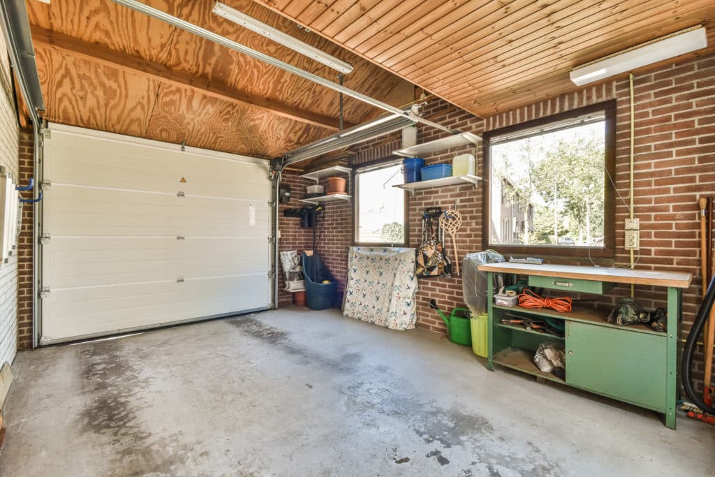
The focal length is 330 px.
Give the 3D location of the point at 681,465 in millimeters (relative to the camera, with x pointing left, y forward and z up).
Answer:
(-1895, 1921, -1328)

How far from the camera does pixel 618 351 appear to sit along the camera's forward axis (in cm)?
247

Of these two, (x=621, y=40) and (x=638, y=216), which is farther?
(x=638, y=216)

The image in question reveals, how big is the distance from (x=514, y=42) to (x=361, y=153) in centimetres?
345

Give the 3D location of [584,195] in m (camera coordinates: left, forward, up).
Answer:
(-2.27, 3.28, 0.43)

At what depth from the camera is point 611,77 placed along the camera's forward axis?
9.91 feet

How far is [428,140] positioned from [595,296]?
2.76 m

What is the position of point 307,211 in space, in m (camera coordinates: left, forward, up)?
(0.98, 6.45, 0.54)

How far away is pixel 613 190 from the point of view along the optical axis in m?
3.08

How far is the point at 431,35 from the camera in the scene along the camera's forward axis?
97.4 inches

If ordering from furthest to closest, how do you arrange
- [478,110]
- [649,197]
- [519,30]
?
[478,110]
[649,197]
[519,30]

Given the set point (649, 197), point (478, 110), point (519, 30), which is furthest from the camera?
point (478, 110)

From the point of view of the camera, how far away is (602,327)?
2555 mm

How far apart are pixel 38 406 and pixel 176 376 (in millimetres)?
963

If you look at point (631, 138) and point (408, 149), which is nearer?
point (631, 138)

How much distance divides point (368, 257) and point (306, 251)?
62.0 inches

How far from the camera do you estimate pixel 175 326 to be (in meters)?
4.89

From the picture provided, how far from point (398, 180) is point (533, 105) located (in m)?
2.22

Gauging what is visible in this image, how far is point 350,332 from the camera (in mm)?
4586

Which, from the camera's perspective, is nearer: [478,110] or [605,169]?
[605,169]

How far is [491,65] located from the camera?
2881 millimetres

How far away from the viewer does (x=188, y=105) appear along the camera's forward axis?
13.8 ft

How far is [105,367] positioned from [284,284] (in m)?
3.13
